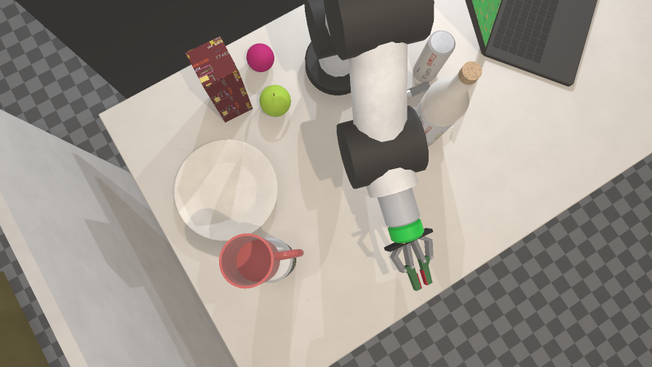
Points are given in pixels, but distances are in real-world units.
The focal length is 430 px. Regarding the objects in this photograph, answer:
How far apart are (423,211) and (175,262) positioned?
2.373 feet

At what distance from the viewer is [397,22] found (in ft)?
1.740

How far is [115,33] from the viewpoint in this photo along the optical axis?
1.092m

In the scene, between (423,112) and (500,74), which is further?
(500,74)

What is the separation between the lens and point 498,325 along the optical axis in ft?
5.542

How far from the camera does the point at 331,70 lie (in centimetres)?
89.1

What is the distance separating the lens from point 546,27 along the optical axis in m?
0.977

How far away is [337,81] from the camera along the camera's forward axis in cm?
91.2

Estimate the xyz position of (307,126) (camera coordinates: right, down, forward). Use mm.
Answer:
(-40, -123, 929)

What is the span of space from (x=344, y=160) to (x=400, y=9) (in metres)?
0.261

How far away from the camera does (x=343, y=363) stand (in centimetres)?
164.4

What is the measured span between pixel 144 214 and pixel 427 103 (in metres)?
0.849

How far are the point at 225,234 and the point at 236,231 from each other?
0.023 meters

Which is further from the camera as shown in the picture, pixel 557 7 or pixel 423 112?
pixel 557 7

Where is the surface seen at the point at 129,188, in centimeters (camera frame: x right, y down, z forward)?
(-54.9, 1.3, 120.8)

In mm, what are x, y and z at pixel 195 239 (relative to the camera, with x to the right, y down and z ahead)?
(-265, 114, 879)

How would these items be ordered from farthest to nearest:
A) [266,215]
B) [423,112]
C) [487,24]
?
[487,24]
[266,215]
[423,112]

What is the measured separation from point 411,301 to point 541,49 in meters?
0.625

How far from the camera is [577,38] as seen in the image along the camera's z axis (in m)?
0.976

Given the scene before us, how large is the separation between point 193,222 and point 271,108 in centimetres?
27.8

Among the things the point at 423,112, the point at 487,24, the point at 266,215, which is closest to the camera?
the point at 423,112

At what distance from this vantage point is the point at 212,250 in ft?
2.875
